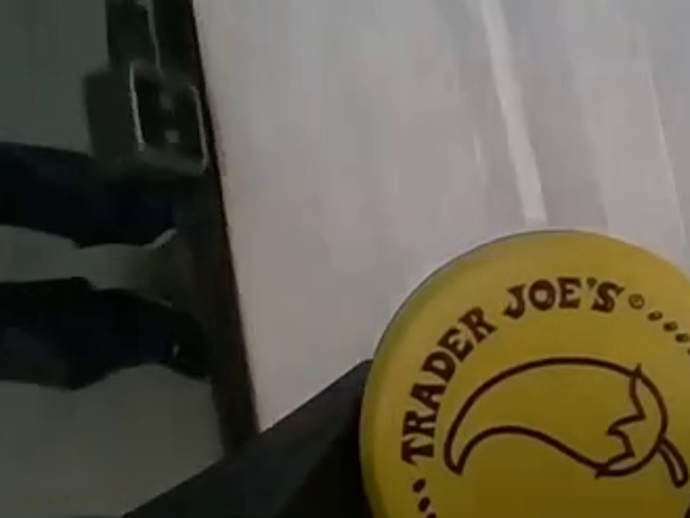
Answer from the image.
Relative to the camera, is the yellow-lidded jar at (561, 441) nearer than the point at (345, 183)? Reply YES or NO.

YES

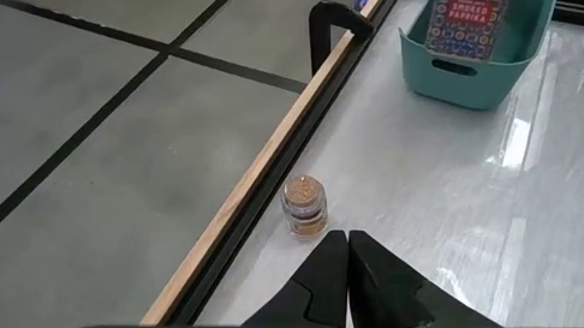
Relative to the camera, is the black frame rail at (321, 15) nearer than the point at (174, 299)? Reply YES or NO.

NO

